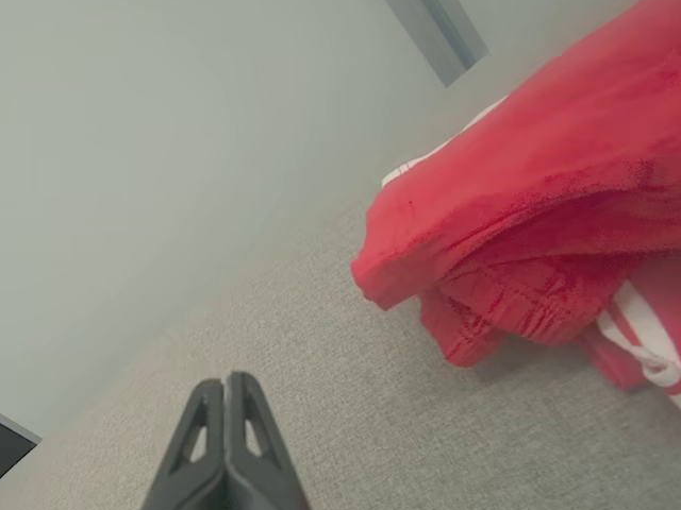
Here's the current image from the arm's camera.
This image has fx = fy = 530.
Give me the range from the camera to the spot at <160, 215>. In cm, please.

79.2 cm

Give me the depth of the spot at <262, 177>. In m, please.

0.801 m

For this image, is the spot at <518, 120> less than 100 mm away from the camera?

no

